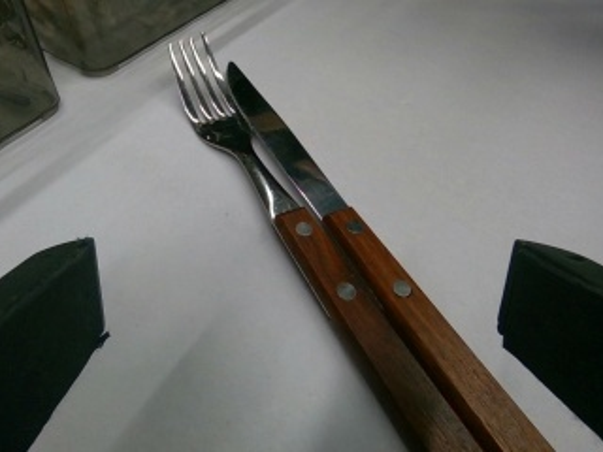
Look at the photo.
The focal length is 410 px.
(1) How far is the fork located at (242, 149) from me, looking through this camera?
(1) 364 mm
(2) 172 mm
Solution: (2) 172 mm
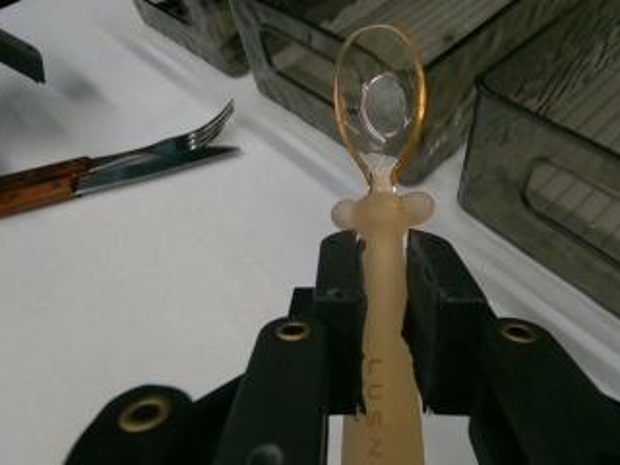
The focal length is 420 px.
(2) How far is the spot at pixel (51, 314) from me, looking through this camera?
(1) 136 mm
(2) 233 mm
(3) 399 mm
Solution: (2) 233 mm
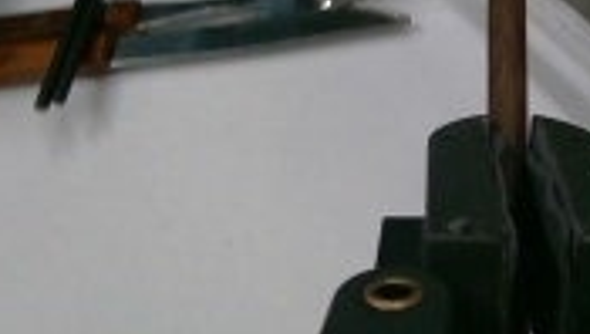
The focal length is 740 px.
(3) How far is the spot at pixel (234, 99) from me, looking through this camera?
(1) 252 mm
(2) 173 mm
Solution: (1) 252 mm
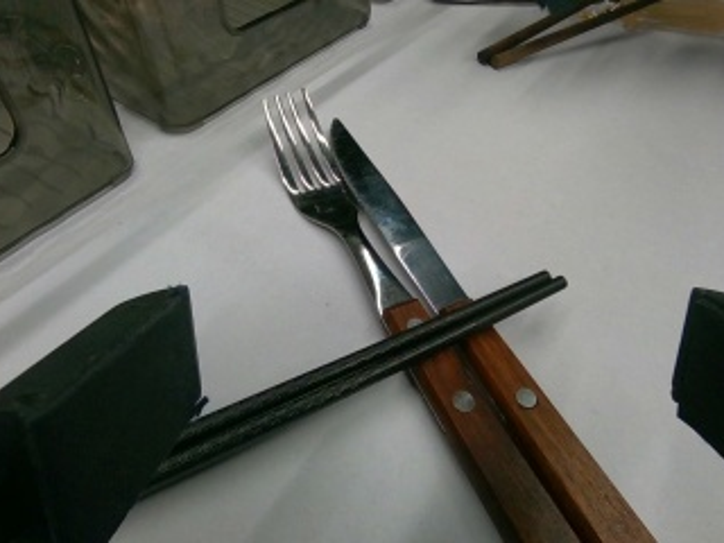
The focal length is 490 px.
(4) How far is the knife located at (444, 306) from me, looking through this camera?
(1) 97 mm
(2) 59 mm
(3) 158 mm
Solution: (3) 158 mm
